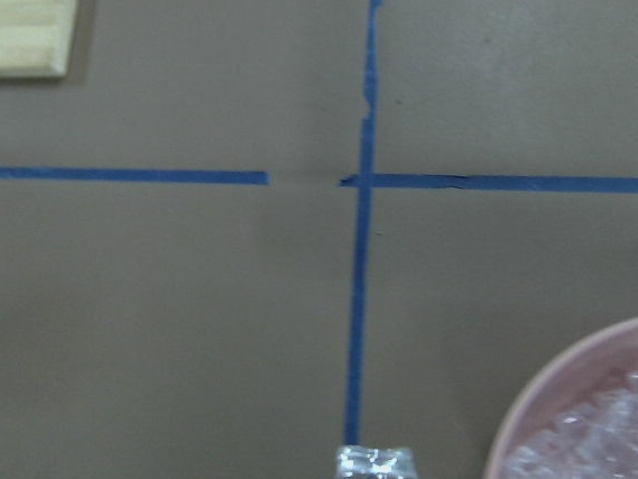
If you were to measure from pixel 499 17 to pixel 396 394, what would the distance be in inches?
10.68

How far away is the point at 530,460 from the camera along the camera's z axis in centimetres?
28.0

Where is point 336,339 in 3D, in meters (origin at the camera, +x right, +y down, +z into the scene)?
(0.012, 0.068, 0.356)

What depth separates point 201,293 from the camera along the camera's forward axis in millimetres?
382

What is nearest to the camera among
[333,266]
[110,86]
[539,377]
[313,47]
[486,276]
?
[539,377]

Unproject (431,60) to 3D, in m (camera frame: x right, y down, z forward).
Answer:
(0.080, -0.129, 0.369)

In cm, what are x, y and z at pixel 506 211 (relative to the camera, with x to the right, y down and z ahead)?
(12.5, -1.9, 34.3)

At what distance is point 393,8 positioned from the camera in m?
0.381

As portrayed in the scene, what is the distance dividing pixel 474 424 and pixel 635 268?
140 millimetres

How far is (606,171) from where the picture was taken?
1.090 feet

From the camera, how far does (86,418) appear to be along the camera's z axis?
15.27 inches

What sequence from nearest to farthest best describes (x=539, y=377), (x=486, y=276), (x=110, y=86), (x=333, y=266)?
1. (x=539, y=377)
2. (x=486, y=276)
3. (x=333, y=266)
4. (x=110, y=86)

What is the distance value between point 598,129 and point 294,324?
242 millimetres

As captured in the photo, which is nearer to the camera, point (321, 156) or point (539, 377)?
point (539, 377)

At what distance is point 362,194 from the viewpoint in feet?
1.201

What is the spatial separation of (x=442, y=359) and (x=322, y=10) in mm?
271

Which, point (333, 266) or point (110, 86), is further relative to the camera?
point (110, 86)

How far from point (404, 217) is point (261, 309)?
12.0 cm

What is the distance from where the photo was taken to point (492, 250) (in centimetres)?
34.1

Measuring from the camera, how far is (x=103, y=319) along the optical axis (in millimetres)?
396

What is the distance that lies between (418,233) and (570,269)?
0.099m

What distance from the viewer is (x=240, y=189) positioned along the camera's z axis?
0.387 m

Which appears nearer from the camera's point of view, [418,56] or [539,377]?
[539,377]
